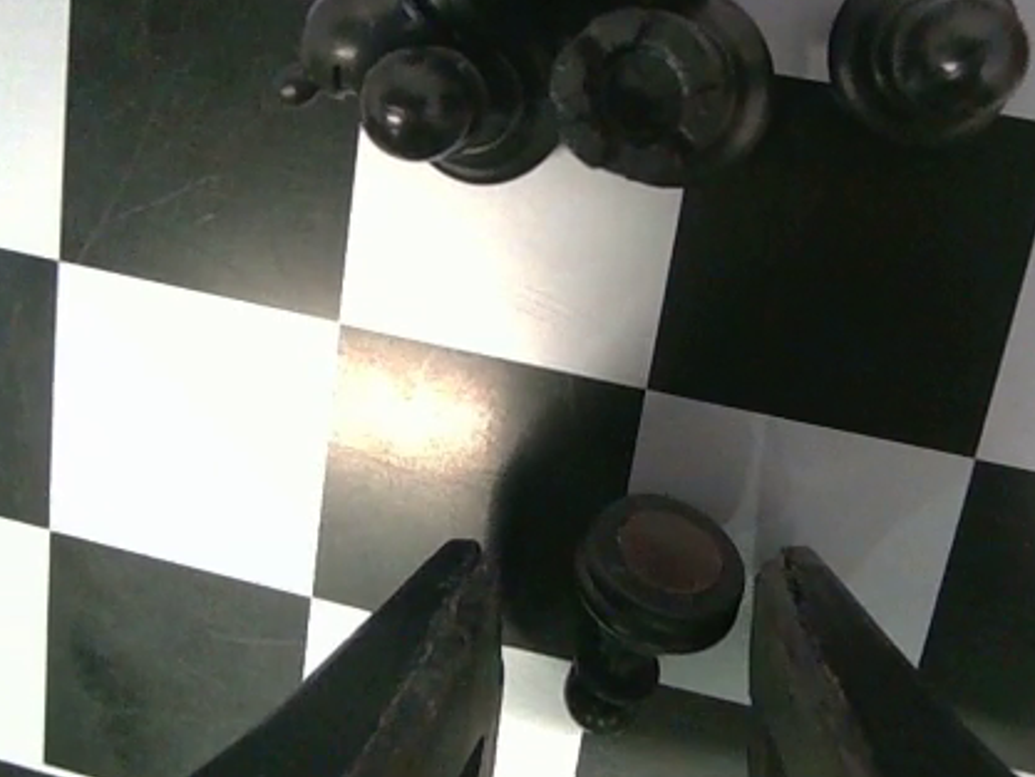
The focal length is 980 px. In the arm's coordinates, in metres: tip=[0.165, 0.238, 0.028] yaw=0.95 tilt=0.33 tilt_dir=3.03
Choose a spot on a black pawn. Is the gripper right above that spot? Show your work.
Black pawn: at (661, 579)
Going straight down, the gripper lands at: (639, 584)
Gap right in the picture: about 0.003 m
Gap up in the picture: about 0.006 m
Picture right, in the arm's axes = (cos(yaw), sin(yaw)) = (cos(0.95), sin(0.95)) = (0.582, 0.813)
Picture up, in the arm's axes = (-sin(yaw), cos(yaw)) = (-0.813, 0.582)
Move = gap right * picture right + gap up * picture up = 0.003 * (0.582, 0.813) + 0.006 * (-0.813, 0.582) = (-0.003, 0.006) m
Target = tip + move = (0.165, 0.238) + (-0.003, 0.006) = (0.162, 0.244) m
Distance to move = sqrt((-0.003)^2 + 0.006^2) = 0.007 m
Lined up (within 0.02 m)? 0.007 < 0.02, so yes
